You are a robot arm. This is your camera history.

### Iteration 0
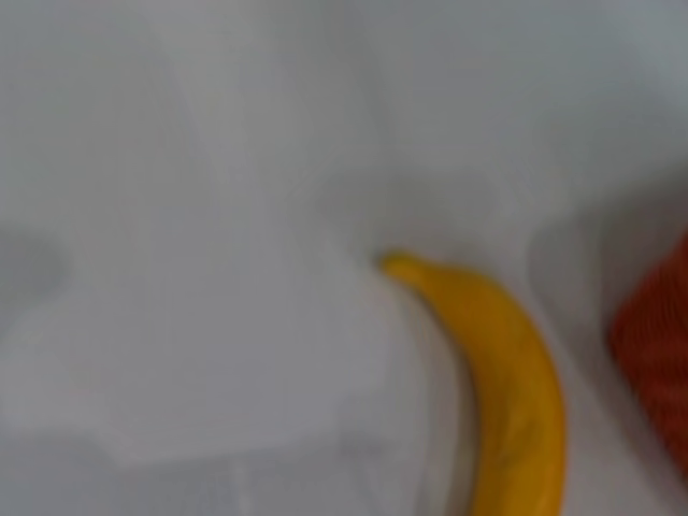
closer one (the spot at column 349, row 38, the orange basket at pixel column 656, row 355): The orange basket at pixel column 656, row 355.
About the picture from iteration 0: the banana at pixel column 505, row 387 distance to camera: 31.5 cm.

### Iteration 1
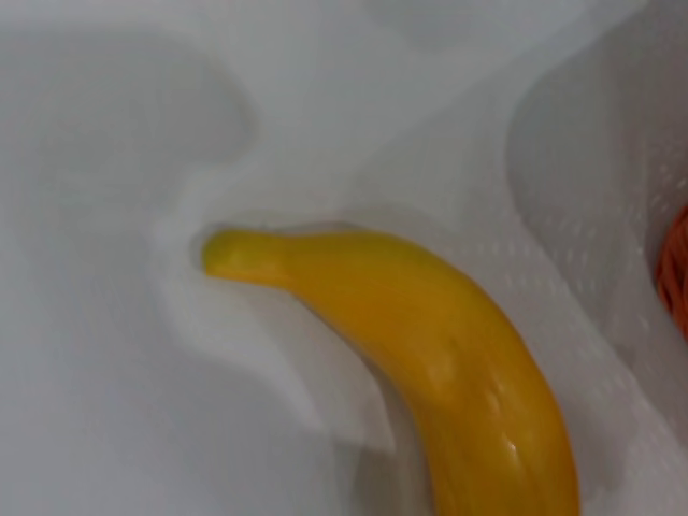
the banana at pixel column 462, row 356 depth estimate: 16.9 cm.
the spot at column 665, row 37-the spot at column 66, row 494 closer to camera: The spot at column 66, row 494.
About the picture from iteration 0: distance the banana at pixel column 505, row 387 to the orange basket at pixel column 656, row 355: 8.6 cm.

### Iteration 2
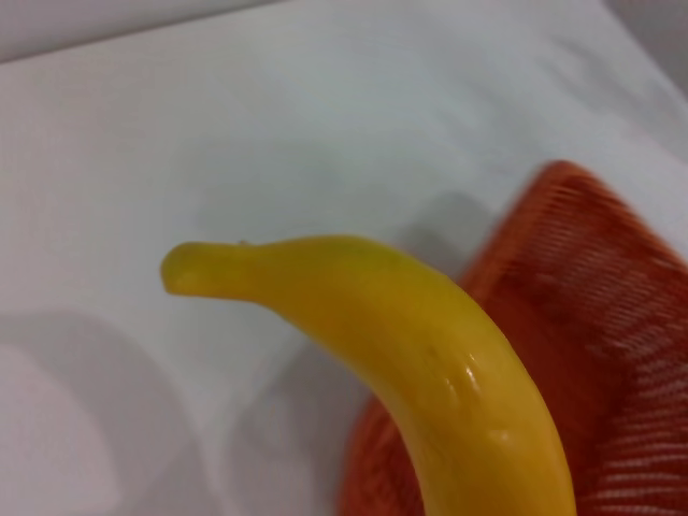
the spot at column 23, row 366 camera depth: 31.2 cm.
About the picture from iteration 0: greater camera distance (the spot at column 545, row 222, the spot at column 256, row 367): The spot at column 545, row 222.
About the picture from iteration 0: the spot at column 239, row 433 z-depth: 30.0 cm.
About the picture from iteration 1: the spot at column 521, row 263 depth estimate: 20.8 cm.
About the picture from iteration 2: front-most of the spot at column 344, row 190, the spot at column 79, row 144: The spot at column 79, row 144.
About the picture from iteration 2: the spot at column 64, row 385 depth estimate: 31.5 cm.
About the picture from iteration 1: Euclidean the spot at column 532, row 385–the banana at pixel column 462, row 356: 2.1 cm.
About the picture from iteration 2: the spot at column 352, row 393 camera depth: 37.8 cm.
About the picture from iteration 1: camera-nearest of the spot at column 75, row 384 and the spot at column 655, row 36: The spot at column 75, row 384.
